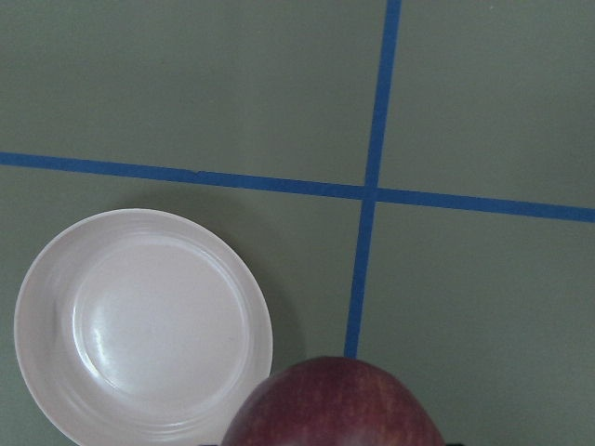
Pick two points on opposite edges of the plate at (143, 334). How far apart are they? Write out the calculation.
Physical span ≈ 20.1 cm
Edges: (15, 327), (271, 327)
Span in the image = 271 − 15 = 256 px
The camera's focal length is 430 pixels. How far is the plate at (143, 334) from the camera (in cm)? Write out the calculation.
Depth = focal length × physical span ÷ span in the image = 430 × 20.1 ÷ 256 = 33.8 cm
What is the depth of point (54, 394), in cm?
34.6
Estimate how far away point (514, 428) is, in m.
0.34
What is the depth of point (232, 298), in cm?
33.9
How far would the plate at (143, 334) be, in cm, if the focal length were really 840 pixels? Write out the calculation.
Depth = focal length × physical span ÷ span in the image = 840 × 20.1 ÷ 256 = 66.0 cm
